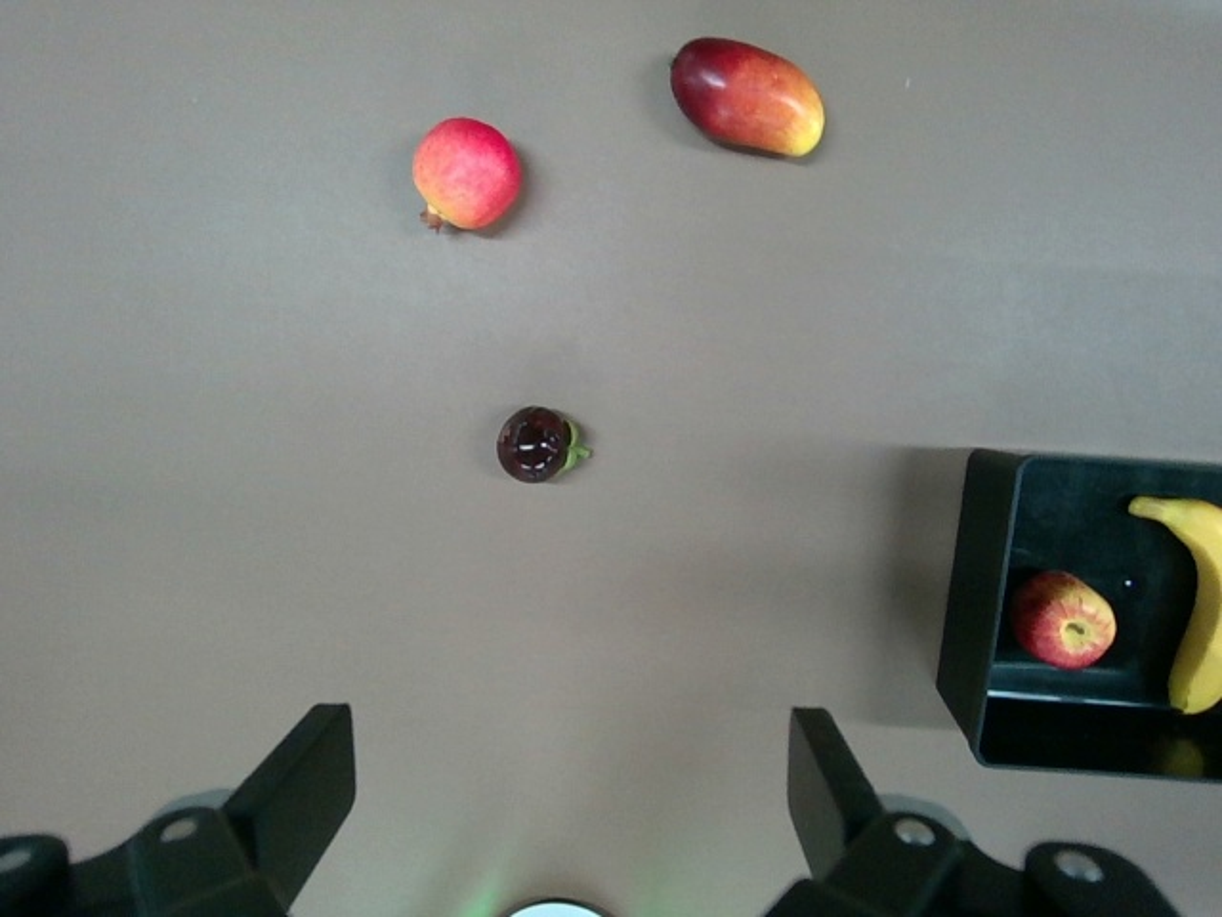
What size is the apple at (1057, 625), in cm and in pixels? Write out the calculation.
Real size: about 7.0 cm
Edge pixels: (1033, 656), (1089, 586)
Apparent size = sqrt((1089 - 1033)^2 + (656 - 586)^2) = 90 px
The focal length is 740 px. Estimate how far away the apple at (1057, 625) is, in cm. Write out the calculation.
Distance from the camera = focal length * real size / apparent size = 740 * 7.0 / 90 = 57.6 cm
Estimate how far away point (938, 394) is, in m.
0.613
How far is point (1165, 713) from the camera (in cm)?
64.4
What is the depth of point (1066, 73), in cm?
56.9
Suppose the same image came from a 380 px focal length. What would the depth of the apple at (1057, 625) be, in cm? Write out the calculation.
Distance from the camera = focal length * real size / apparent size = 380 * 7.0 / 90 = 29.6 cm
